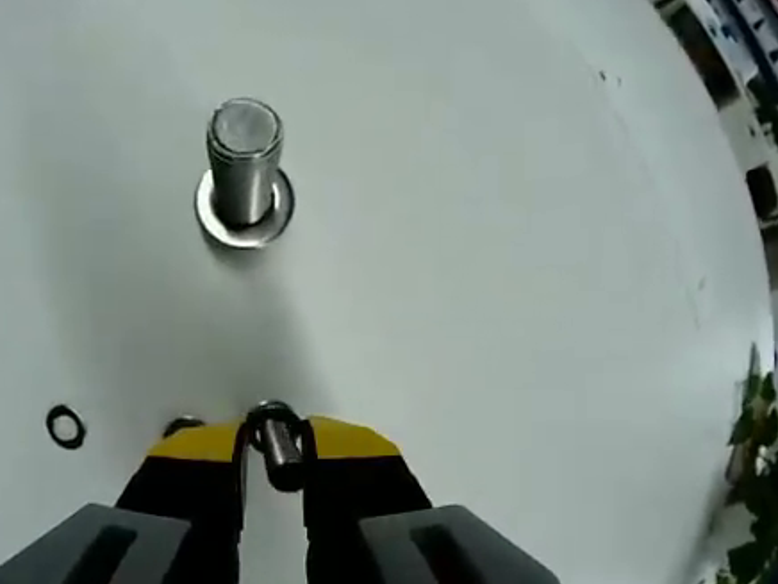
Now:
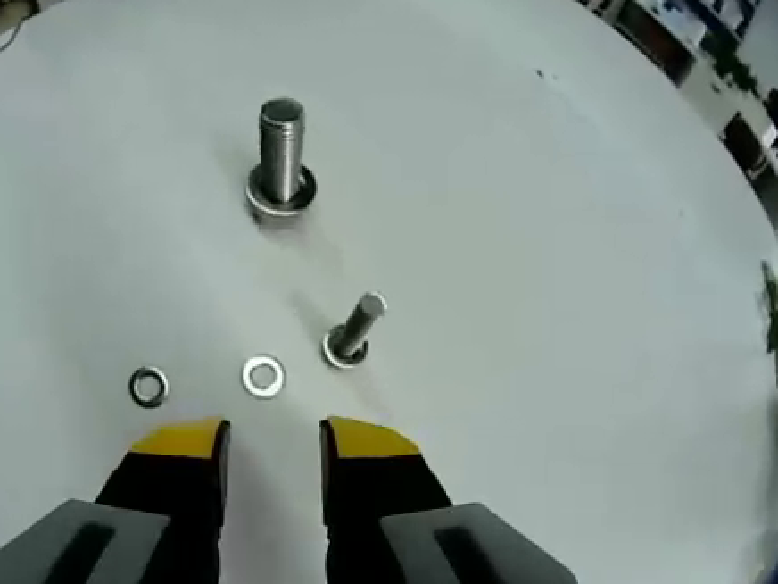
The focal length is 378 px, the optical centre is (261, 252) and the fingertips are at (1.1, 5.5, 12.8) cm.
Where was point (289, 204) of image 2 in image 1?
[255, 229]
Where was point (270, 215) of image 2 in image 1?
[226, 245]
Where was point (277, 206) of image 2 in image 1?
[238, 232]
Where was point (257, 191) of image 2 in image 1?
[213, 214]
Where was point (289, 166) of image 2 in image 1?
[256, 191]
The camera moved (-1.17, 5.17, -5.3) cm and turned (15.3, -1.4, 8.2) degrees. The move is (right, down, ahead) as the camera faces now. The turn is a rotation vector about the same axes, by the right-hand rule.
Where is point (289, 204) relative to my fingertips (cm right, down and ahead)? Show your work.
Match in image 1: (255, 229)
Lens distortion: small
Without the rotation = (255, 229) rotated by (-15.3, 1.4, -8.2) degrees = (268, 331)
Disparity in y = 331 − 204 = 127 px
Pixels from centre = 331 − 252 = 79 px
Depth = (focal length × move down − pixels from centre × move ahead) ÷ disparity = (378 × 5.17 − 79 × (-5.3)) ÷ 127 = (1954.26 − (-418.7)) ÷ 127 = 2372.96 ÷ 127 = 18.7 cm
Right of the camera = (x − centre x) × depth ÷ focal length = (289 − 261) × 18.7 ÷ 378 = 1.4 cm
Down from the camera = (y − centre y) × depth ÷ focal length = (204 − 252) × 18.7 ÷ 378 = -2.4 cm
Offset = (right, down, depth) − fingertips = (1.4, -2.4, 18.7) − (1.1, 5.5, 12.8) = (0.3, -7.9, 5.9) cm
Would the fingertips close on that exact spot? no
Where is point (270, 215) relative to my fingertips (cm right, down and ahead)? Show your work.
Match in image 1: (226, 245)
Lens distortion: small
Without the rotation = (226, 245) rotated by (-15.3, 1.4, -8.2) degrees = (241, 352)
Disparity in y = 352 − 215 = 137 px
Pixels from centre = 352 − 252 = 100 px
Depth = (focal length × move down − pixels from centre × move ahead) ÷ disparity = (378 × 5.17 − 100 × (-5.3)) ÷ 137 = (1954.26 − (-530)) ÷ 137 = 2484.26 ÷ 137 = 18.1 cm
Right of the camera = (x − centre x) × depth ÷ focal length = (270 − 261) × 18.1 ÷ 378 = 0.4 cm
Down from the camera = (y − centre y) × depth ÷ focal length = (215 − 252) × 18.1 ÷ 378 = -1.8 cm
Offset = (right, down, depth) − fingertips = (0.4, -1.8, 18.1) − (1.1, 5.5, 12.8) = (-0.7, -7.3, 5.3) cm
Would the fingertips close on that exact spot? no
